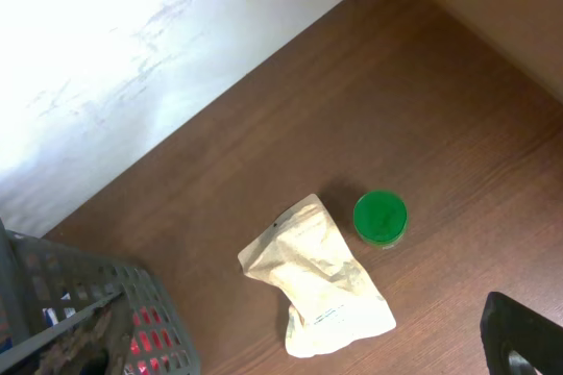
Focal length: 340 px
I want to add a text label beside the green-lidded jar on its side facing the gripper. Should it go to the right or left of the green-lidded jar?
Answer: left
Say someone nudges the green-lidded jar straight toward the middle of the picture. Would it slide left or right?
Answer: left
